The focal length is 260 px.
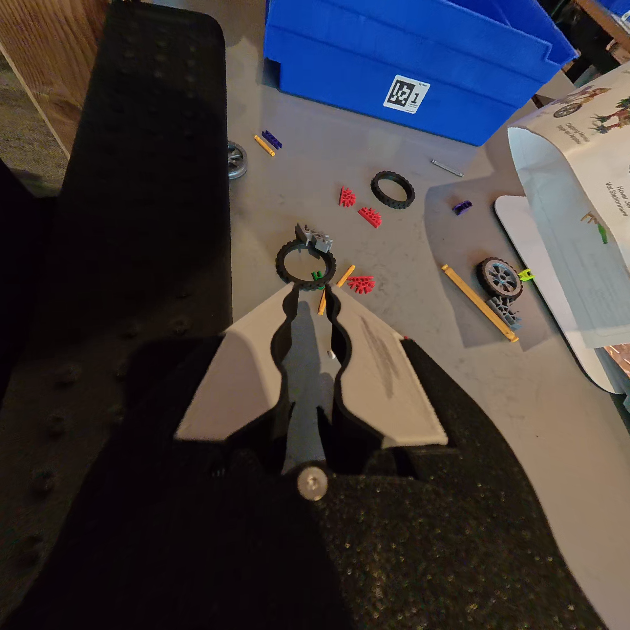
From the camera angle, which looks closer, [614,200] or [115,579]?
[115,579]

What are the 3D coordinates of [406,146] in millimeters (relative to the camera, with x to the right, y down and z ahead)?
(105, -195, 305)

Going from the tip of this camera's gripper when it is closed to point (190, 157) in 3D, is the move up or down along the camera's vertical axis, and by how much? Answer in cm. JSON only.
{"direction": "up", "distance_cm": 9.7}

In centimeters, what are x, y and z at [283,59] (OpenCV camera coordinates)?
(-3.1, -24.7, 25.5)

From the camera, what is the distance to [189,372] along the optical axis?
0.263 ft

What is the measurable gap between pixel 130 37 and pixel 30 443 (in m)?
0.311

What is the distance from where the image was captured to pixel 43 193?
0.947 metres

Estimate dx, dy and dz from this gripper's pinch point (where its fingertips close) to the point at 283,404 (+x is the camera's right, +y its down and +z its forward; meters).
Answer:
(-0.009, 0.039, -0.081)

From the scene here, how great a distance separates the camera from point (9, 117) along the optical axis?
3.372 ft

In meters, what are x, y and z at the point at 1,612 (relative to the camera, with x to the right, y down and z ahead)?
(-0.108, 0.103, 0.091)

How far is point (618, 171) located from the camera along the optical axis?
0.460ft

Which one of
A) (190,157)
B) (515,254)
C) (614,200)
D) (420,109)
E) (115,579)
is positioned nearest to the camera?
(115,579)

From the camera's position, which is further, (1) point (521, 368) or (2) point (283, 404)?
(1) point (521, 368)

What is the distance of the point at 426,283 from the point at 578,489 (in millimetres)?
180

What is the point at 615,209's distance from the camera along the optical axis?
0.136m

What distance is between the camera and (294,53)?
0.250m

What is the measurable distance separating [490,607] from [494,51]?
1.260 feet

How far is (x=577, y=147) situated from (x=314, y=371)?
20.2cm

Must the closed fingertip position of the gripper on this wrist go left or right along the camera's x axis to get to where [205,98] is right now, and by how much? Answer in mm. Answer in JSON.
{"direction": "left", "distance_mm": 90}

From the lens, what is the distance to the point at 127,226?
6.20 inches

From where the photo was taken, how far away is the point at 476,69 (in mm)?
261

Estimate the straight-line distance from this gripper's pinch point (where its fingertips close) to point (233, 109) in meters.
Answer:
0.226

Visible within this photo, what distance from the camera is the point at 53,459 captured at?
11.0 centimetres

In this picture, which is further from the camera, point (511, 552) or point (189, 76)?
point (189, 76)

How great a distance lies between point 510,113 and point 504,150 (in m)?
0.065

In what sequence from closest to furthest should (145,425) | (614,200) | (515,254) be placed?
(145,425) → (614,200) → (515,254)

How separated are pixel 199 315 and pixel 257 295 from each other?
0.152 ft
